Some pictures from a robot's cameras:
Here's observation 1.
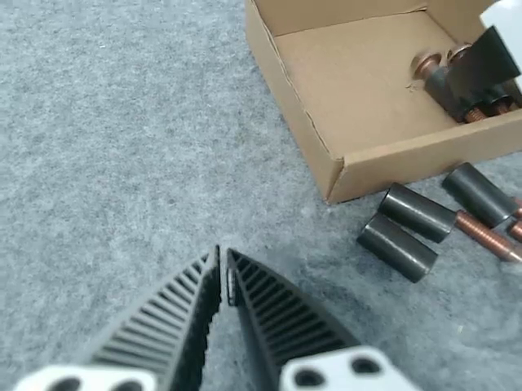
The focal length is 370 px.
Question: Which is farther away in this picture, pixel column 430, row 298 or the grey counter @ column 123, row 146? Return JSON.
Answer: {"result": "grey counter @ column 123, row 146"}

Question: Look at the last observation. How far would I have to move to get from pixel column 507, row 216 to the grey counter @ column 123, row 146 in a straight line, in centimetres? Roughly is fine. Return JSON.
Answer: {"result_cm": 21}

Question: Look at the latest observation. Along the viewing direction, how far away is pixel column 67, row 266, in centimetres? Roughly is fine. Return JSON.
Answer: {"result_cm": 19}

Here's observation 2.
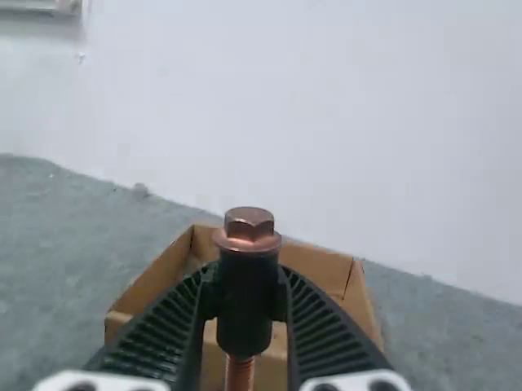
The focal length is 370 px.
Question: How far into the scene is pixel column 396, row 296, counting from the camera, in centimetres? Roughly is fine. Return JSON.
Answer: {"result_cm": 40}

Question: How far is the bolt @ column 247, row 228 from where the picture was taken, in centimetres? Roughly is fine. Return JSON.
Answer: {"result_cm": 10}

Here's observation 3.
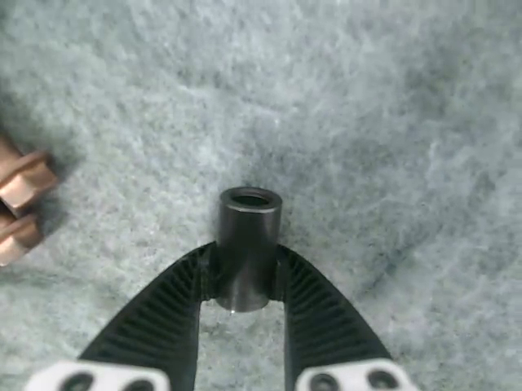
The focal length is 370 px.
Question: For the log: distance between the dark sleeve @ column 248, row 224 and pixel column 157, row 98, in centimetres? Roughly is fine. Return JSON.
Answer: {"result_cm": 5}

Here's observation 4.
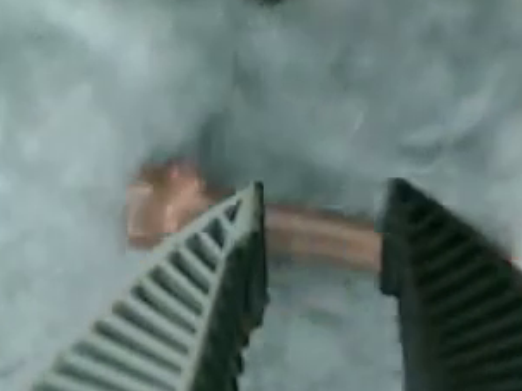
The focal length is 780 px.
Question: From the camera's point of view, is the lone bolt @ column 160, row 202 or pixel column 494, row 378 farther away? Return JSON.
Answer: {"result": "lone bolt @ column 160, row 202"}

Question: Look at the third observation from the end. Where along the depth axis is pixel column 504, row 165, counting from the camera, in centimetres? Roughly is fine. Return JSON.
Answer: {"result_cm": 40}

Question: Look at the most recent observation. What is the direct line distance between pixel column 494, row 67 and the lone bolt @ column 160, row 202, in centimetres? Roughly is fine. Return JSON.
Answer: {"result_cm": 6}

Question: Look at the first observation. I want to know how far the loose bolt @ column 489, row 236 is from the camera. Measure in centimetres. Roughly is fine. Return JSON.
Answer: {"result_cm": 18}

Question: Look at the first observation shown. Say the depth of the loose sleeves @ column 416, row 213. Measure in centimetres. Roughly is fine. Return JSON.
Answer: {"result_cm": 17}

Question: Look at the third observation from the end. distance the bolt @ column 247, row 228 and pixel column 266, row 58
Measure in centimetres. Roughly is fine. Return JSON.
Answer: {"result_cm": 39}

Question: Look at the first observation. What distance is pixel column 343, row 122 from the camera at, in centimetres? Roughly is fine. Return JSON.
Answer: {"result_cm": 24}

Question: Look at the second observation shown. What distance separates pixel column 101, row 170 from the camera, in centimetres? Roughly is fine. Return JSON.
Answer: {"result_cm": 57}

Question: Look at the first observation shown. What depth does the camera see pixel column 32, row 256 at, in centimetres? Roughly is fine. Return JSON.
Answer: {"result_cm": 19}

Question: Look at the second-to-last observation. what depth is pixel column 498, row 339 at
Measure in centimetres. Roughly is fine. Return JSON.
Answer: {"result_cm": 13}

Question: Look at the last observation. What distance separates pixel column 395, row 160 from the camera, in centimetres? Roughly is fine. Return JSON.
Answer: {"result_cm": 14}

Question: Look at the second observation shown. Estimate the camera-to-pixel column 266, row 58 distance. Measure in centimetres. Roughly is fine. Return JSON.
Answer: {"result_cm": 45}

